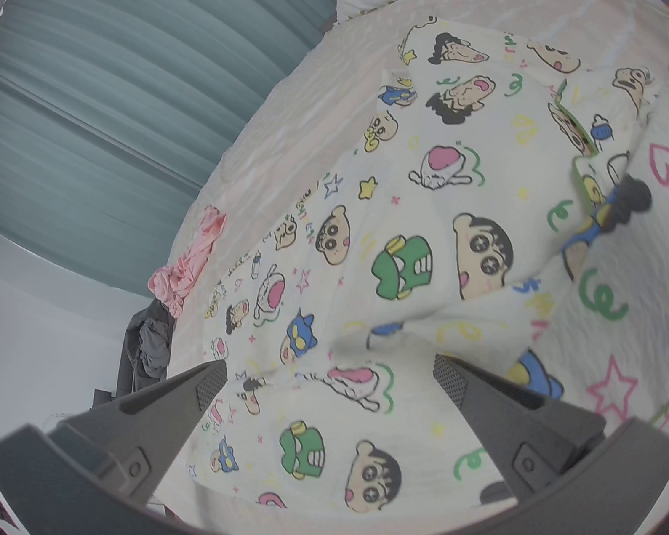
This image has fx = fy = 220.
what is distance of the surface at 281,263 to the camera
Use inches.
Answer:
9.7
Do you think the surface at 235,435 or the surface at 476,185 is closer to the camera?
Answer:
surface at 476,185
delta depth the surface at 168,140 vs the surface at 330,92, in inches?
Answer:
27.0
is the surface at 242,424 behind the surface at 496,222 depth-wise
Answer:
yep
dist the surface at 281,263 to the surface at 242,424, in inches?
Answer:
7.1
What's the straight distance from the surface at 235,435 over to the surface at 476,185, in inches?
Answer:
11.9
